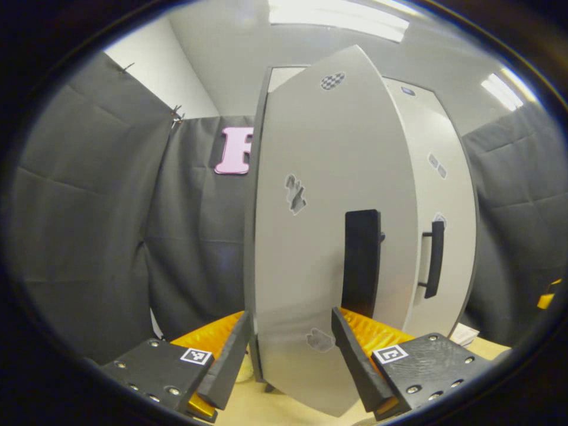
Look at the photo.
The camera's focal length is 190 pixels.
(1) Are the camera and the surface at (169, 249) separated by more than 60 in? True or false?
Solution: false
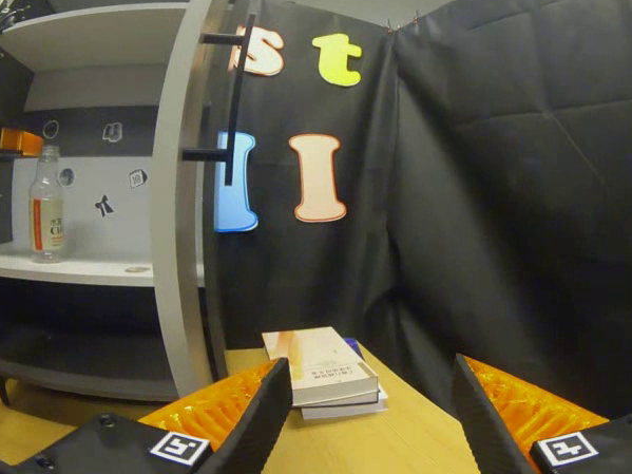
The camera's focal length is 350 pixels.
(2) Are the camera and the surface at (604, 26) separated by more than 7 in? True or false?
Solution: true
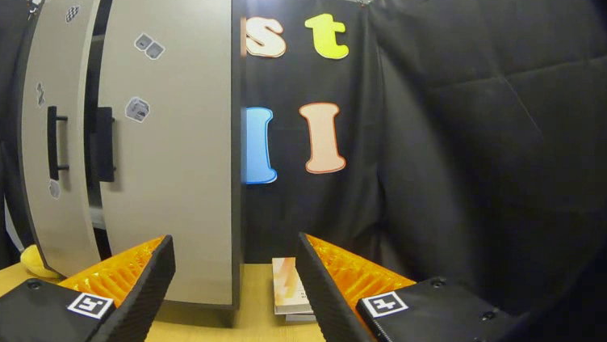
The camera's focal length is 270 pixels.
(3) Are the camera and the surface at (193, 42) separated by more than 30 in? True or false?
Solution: false
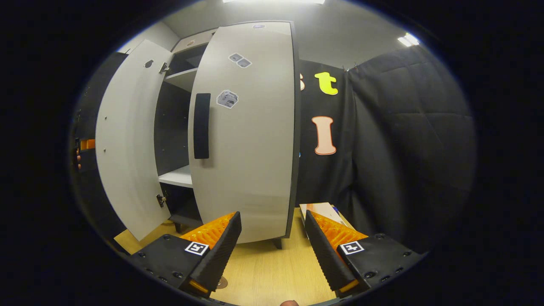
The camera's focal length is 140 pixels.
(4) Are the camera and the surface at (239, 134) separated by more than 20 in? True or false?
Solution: false
